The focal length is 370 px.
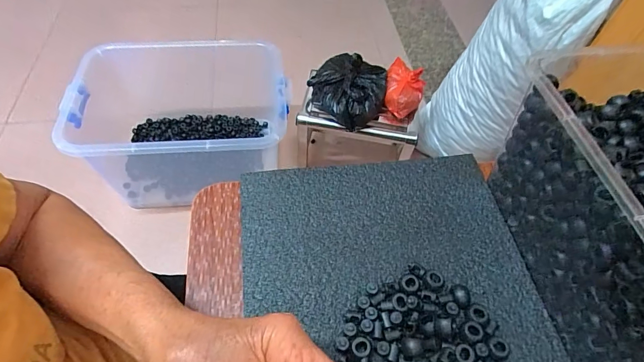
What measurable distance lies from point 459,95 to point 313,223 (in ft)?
2.21

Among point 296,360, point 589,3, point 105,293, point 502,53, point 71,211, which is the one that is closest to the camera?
point 296,360

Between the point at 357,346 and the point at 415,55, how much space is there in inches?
51.45

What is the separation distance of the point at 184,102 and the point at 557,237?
3.427 ft

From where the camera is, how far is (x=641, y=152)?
1.023 feet

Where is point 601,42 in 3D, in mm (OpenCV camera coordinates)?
(411, -203, 536)

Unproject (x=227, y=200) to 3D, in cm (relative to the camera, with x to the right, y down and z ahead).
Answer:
(-9.3, 2.0, 36.2)

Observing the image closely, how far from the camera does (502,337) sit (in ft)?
0.95

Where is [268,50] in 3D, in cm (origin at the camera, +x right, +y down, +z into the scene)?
(-13.5, -33.0, 92.2)

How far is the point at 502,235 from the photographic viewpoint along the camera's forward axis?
34.7cm

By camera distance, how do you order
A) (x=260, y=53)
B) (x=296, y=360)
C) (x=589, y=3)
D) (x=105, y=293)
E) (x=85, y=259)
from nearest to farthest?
(x=296, y=360) < (x=105, y=293) < (x=85, y=259) < (x=589, y=3) < (x=260, y=53)

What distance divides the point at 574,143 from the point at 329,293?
214mm

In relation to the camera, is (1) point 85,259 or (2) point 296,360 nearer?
(2) point 296,360

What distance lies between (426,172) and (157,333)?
11.19 inches

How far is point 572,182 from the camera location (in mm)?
264

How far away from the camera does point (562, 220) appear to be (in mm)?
280

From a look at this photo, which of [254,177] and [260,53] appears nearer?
[254,177]

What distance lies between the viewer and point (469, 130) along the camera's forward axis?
89.1 centimetres

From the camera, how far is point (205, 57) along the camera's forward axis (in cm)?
96.4

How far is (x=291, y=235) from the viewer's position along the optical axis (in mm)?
331

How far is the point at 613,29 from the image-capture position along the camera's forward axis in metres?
0.52

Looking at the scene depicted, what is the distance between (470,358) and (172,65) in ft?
3.28
